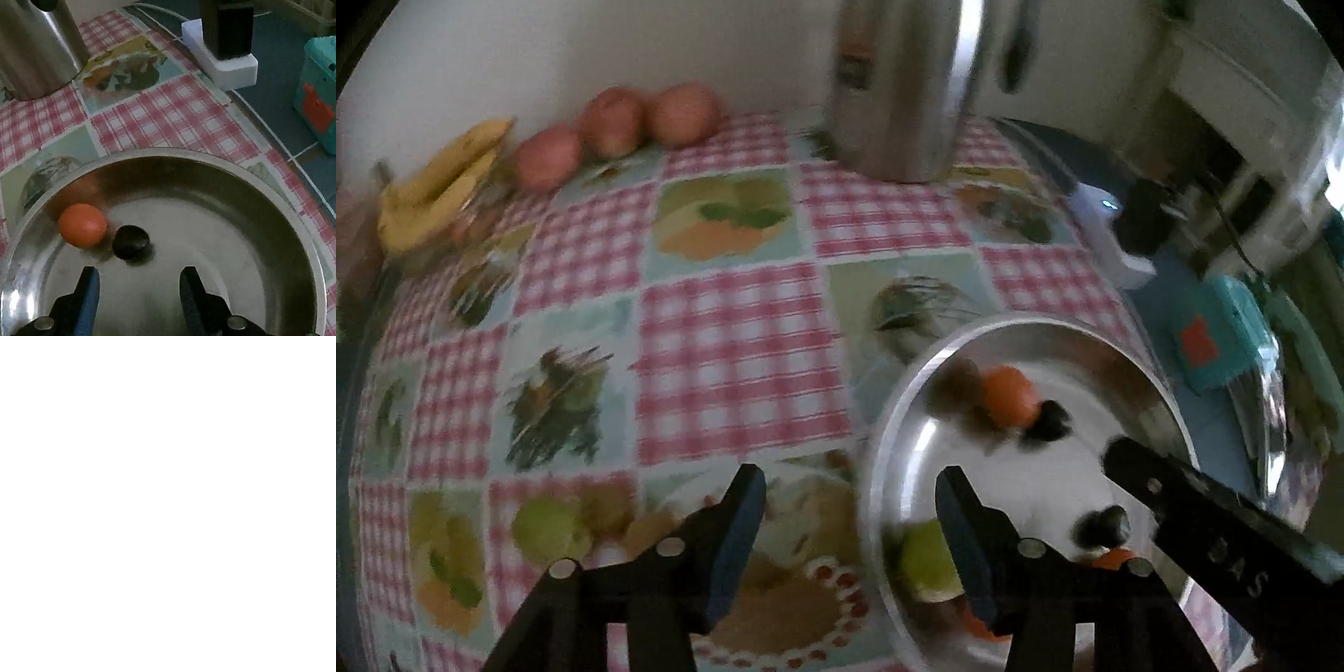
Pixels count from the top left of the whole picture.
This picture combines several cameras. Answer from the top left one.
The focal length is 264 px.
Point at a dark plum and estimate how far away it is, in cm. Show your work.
Position in the image: (132, 243)
Edges: (112, 243), (151, 243)
Size in the image = 151 - 112 = 39 px
Actual size ≈ 2.7 cm
Distance = focal length * actual size / size in the image = 264 * 2.7 / 39 = 18.3 cm
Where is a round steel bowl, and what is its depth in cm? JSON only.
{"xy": [288, 221], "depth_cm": 14.7}
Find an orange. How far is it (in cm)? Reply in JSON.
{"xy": [81, 225], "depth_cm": 18.1}
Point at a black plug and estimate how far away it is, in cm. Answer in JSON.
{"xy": [224, 41], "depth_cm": 19.8}
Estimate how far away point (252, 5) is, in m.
0.162
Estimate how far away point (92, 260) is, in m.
0.201
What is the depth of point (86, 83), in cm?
28.8
